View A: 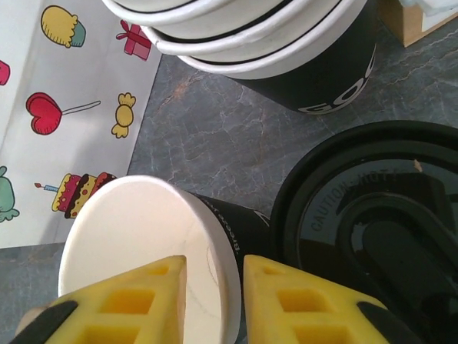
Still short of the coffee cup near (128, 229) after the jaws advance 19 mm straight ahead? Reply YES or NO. YES
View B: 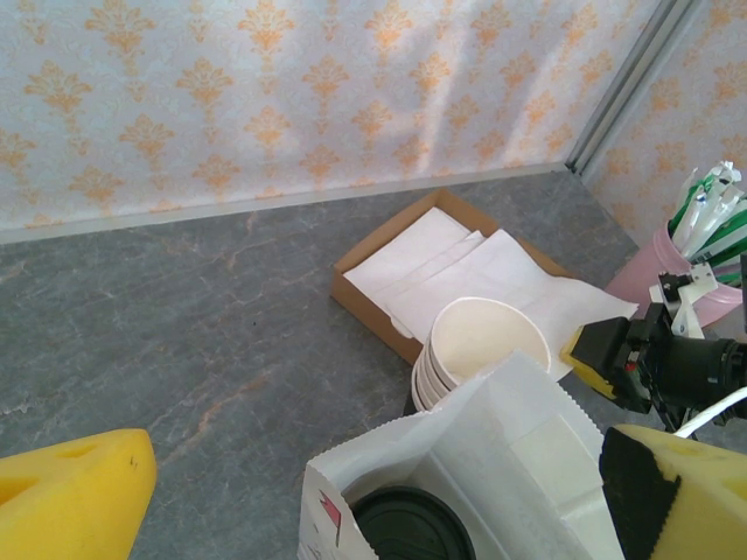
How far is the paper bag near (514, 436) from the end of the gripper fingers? roughly 172 mm
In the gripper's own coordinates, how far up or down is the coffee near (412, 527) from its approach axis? 178 mm down
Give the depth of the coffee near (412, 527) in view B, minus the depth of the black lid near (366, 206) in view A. 175 mm
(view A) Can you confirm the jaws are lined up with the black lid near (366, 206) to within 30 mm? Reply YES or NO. NO
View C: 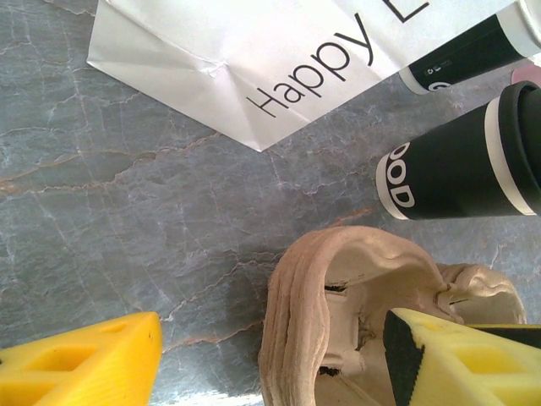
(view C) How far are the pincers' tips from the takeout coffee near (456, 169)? roughly 184 mm
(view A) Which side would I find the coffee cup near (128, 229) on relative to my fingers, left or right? left
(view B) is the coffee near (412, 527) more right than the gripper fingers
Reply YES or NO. YES
